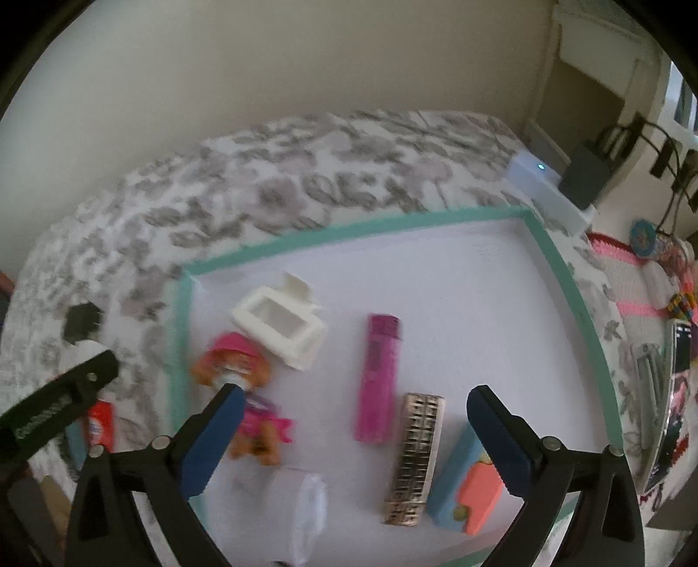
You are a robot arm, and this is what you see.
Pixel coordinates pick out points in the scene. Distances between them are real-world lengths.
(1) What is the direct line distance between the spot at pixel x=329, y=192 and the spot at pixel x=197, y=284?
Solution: Approximately 14.5 centimeters
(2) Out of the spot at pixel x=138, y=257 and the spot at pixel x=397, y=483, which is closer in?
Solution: The spot at pixel x=397, y=483
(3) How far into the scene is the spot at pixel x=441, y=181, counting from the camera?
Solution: Approximately 24.2 centimeters
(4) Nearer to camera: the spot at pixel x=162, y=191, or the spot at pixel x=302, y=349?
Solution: The spot at pixel x=302, y=349
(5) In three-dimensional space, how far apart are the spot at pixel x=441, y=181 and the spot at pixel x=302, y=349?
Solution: Approximately 21.4 centimeters
